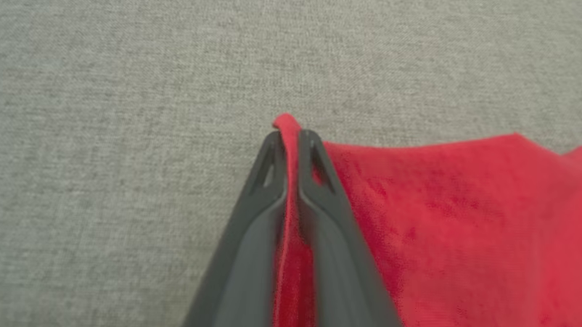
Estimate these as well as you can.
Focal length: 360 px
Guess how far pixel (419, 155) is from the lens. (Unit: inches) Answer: 4.4
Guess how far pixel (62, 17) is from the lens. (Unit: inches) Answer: 5.1
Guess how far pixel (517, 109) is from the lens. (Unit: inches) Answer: 5.2
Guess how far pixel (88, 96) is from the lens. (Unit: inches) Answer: 4.4
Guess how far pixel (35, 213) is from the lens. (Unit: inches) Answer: 3.7
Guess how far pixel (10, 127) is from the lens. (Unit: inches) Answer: 4.1
